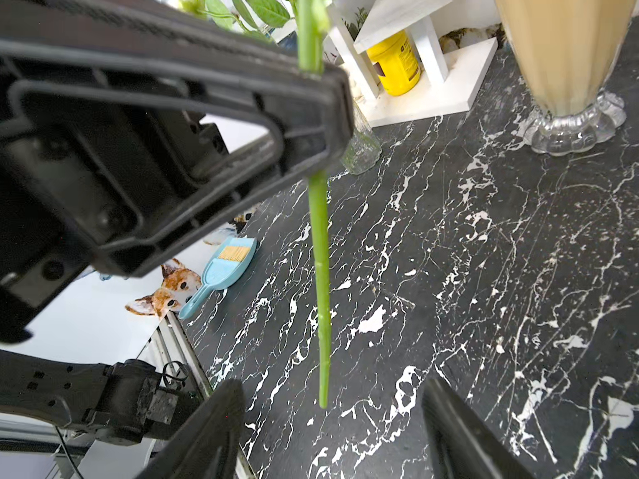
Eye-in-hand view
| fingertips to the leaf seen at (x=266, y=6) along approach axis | 36.4 centimetres |
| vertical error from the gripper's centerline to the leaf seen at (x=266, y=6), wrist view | up by 16.6 centimetres |
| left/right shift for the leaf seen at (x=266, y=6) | left by 9.1 centimetres |
